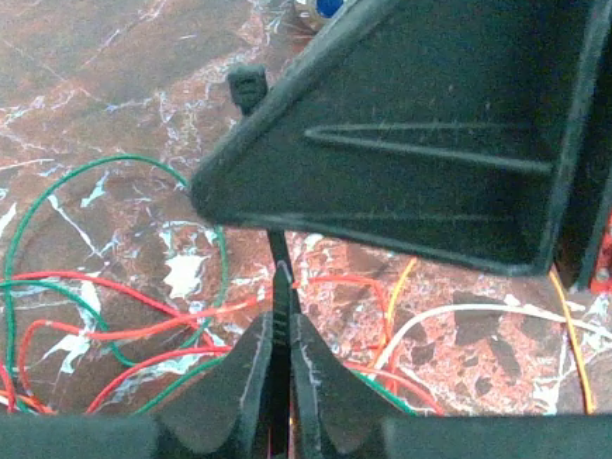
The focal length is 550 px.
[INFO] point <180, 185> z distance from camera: 25 centimeters.
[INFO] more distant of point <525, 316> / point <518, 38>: Point <525, 316>.
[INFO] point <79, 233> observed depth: 23 centimeters.
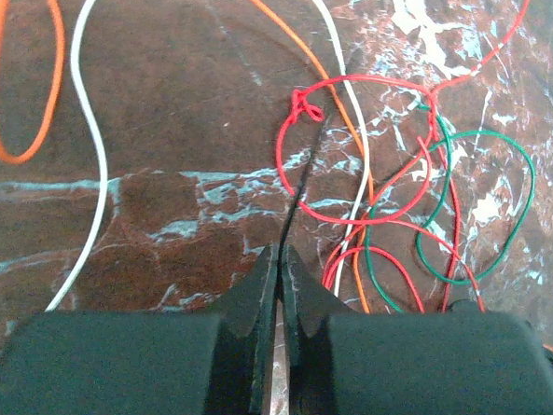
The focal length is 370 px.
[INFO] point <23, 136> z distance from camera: 12 centimeters.
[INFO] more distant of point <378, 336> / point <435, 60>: Point <435, 60>.
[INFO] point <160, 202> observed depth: 13 centimeters.
